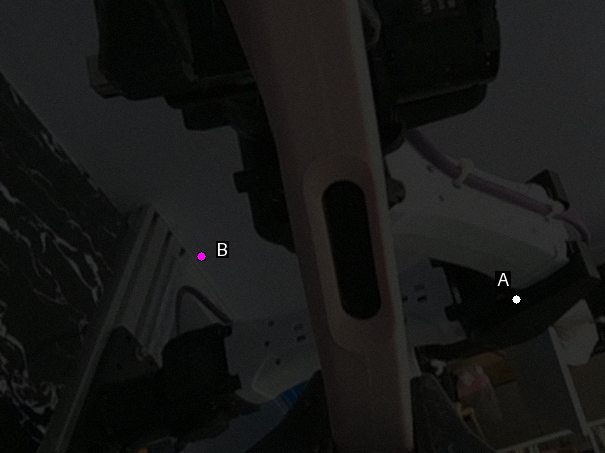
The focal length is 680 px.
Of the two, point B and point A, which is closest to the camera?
Point A
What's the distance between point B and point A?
~54.0cm
